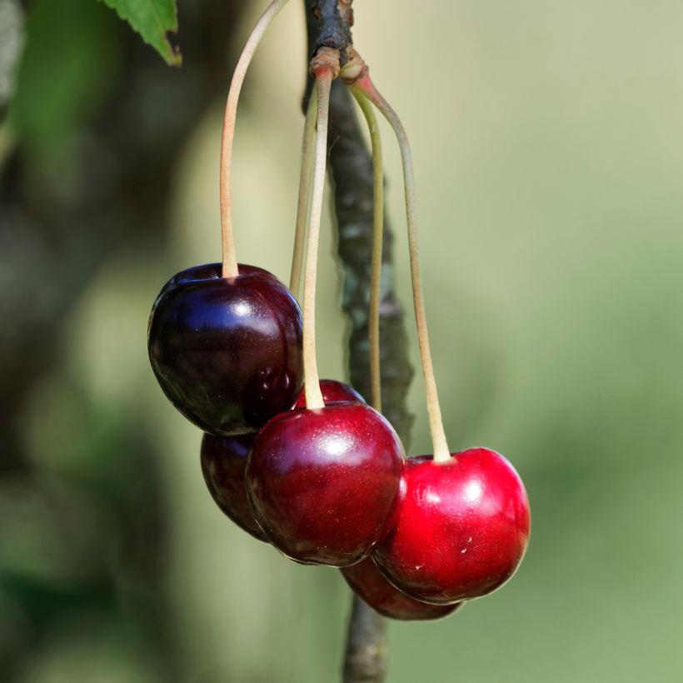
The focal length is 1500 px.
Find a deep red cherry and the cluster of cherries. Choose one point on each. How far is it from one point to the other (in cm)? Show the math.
Deep red cherry: pixel (226, 346), depth ~ 18.9 cm
Cluster of cherries: pixel (328, 457), depth ~ 18.5 cm
Difference across the image ~ 1.9 cm
Depth difference = 18.9 - 18.5 = 0.4 cm
Distance = sqrt(difference across the image**2 + depth difference**2) = sqrt(1.9**2 + 0.4**2) = 1.9 cm
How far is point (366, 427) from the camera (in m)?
0.19
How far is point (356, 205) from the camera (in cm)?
25.2
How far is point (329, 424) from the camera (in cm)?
18.7
